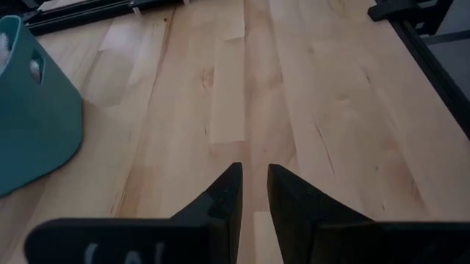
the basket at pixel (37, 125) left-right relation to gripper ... Left.
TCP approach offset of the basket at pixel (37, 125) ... 5.5 in.
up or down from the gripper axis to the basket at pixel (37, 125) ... Down.
